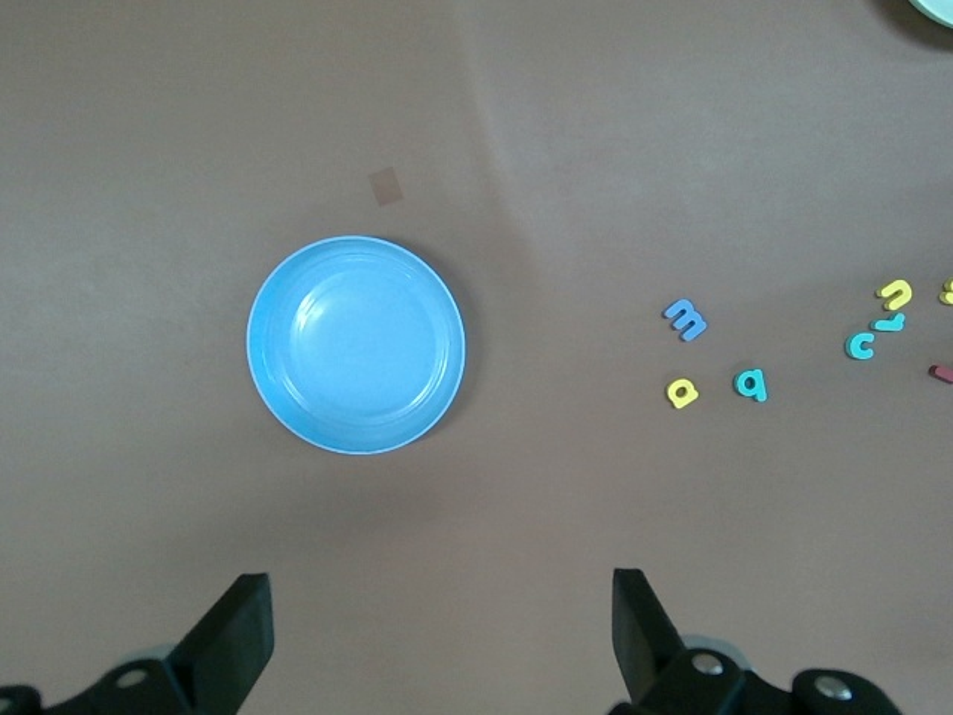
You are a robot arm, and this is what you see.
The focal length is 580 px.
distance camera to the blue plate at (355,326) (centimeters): 53
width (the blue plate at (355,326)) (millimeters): 195
